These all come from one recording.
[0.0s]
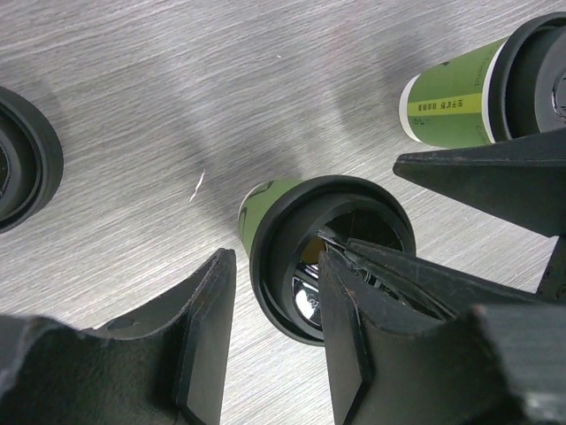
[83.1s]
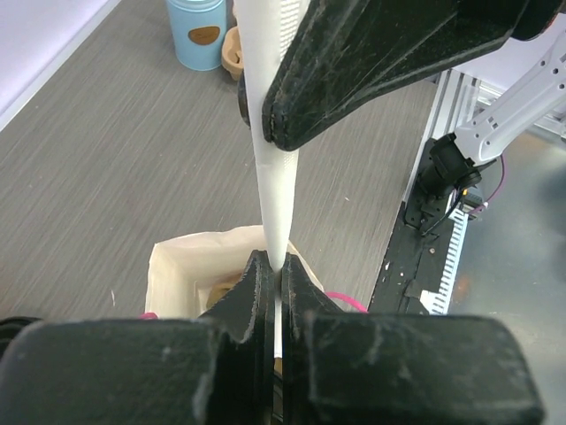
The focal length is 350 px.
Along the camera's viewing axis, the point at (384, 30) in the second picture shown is 8 centimetres out.
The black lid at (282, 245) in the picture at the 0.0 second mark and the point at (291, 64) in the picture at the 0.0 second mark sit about 16 centimetres from each other.
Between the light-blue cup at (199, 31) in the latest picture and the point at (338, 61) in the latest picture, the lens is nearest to the point at (338, 61) in the latest picture.
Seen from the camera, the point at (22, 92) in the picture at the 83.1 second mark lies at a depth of 63 centimetres.
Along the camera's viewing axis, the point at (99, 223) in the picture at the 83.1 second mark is 56 centimetres out.
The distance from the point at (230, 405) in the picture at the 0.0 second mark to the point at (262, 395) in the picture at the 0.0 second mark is 3 centimetres.
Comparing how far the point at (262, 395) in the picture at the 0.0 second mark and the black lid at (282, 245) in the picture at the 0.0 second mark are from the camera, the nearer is the black lid at (282, 245) in the picture at the 0.0 second mark.
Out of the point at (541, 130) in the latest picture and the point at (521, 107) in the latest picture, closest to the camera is the point at (521, 107) in the latest picture.
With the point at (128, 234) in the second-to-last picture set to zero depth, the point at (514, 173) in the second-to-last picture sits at -12 centimetres.
